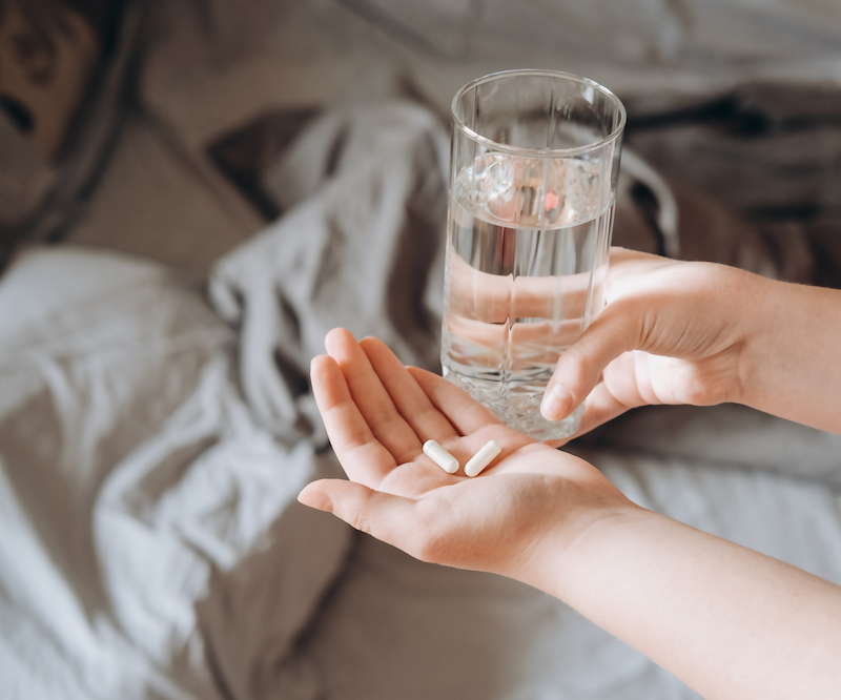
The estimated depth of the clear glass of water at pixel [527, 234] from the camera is 47.4 cm.
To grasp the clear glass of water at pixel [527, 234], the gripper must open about 6.7 cm.
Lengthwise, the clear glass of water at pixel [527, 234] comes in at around 14.8 cm.
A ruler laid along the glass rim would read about 6.6 cm.
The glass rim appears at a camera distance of 43.8 cm.
